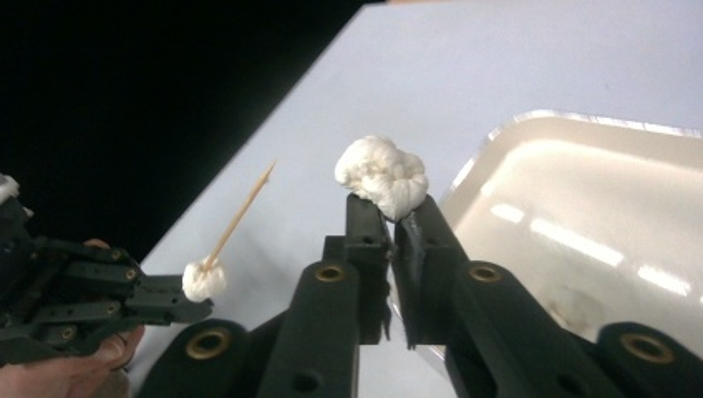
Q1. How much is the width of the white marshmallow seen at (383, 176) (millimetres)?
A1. It measures about 18 millimetres.

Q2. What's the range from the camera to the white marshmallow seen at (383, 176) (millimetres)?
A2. I'd estimate 101 millimetres.

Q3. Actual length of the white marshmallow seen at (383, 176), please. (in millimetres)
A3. My estimate is 28 millimetres.

